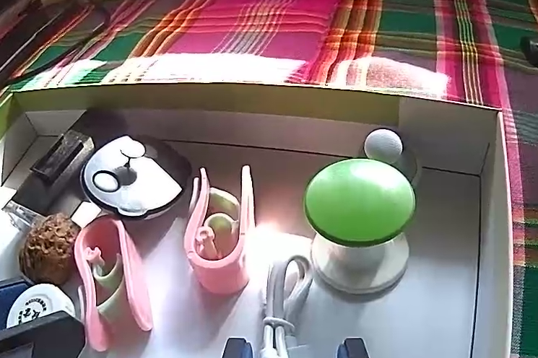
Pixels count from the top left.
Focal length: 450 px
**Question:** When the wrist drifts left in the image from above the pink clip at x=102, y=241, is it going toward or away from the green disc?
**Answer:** away from

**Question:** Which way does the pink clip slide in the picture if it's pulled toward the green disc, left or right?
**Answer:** right

